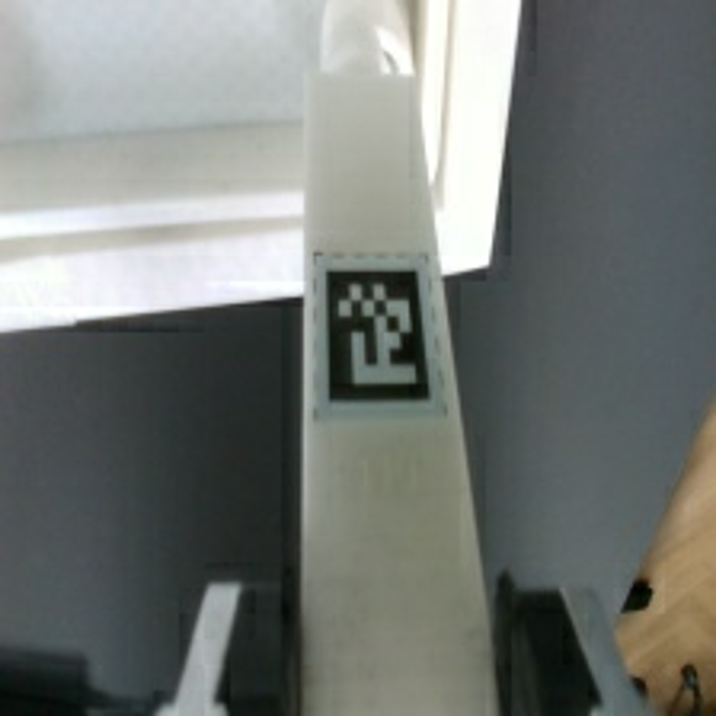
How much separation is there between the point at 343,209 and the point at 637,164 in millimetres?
185

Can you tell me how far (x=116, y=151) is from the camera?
204 millimetres

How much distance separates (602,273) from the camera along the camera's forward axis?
25.9 cm

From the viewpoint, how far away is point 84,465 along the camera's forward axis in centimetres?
29.9

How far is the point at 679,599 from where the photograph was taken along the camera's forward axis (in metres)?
2.66

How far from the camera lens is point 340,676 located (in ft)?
0.25

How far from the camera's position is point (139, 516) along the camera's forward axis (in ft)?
1.07

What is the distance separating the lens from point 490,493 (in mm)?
339

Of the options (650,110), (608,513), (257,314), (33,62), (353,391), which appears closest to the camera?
(353,391)

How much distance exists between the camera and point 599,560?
0.39m

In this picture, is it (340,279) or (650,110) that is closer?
(340,279)

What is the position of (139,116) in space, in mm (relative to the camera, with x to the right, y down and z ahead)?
(-91, -54, 205)

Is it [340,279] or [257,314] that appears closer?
[340,279]

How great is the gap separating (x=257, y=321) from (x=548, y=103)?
0.489 ft

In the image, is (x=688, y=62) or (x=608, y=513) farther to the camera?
(x=608, y=513)

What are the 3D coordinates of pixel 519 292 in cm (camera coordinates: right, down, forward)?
(8.1, -1.7, 26.1)

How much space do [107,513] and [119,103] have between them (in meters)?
0.18

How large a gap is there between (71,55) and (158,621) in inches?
10.42

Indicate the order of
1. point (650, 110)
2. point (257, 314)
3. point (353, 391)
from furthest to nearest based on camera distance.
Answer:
point (257, 314) → point (650, 110) → point (353, 391)

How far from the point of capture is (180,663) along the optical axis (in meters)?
0.42

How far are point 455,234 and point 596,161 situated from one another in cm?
7.5

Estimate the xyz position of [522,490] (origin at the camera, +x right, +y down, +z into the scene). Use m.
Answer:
(0.107, 0.052, 0.340)

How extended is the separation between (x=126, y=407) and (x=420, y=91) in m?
0.20
